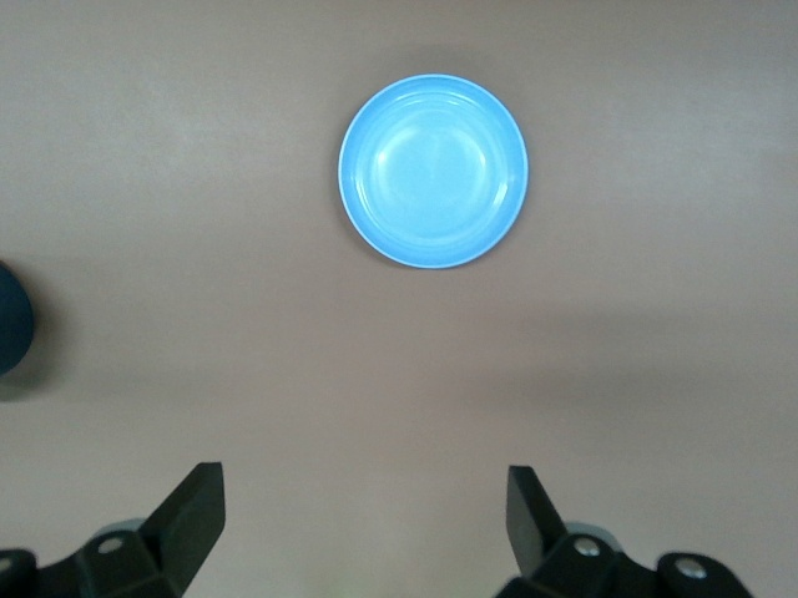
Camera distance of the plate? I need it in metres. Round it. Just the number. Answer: 0.53
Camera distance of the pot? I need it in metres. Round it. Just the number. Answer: 0.54
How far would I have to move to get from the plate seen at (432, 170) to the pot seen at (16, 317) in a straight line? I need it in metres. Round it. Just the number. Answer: 0.49
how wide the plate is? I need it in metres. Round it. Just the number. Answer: 0.20
